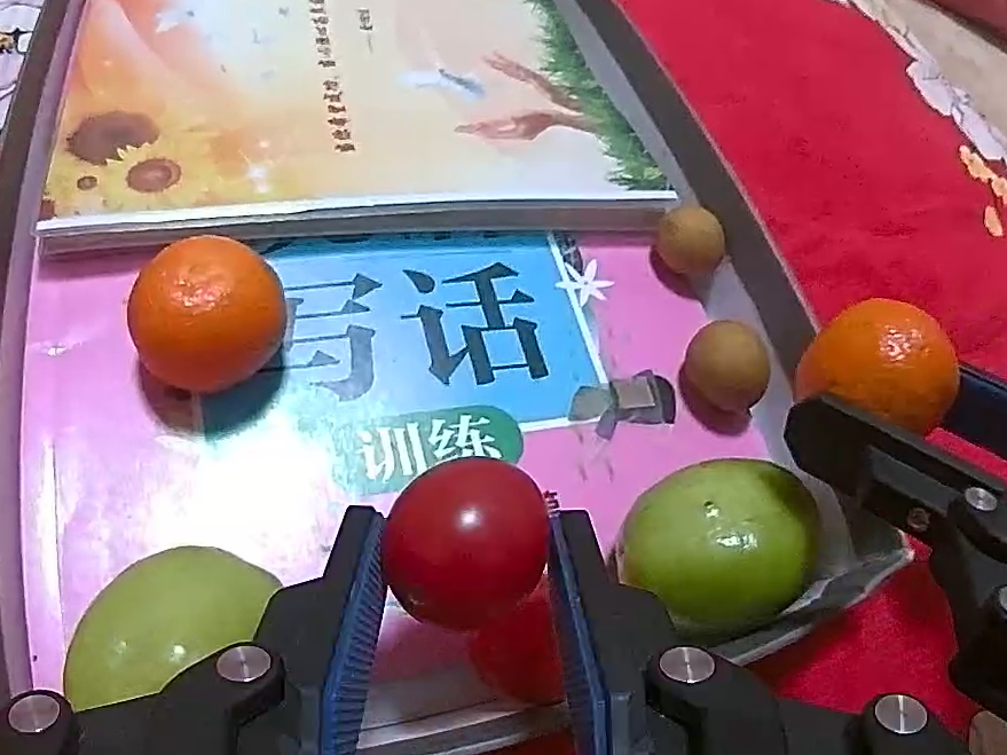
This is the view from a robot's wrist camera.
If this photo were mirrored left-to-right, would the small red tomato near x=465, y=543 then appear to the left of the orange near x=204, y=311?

yes

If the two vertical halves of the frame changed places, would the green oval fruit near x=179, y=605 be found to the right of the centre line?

yes

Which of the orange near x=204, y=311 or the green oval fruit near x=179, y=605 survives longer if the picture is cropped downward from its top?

the green oval fruit

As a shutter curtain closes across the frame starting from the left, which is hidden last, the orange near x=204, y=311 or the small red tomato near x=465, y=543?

the small red tomato

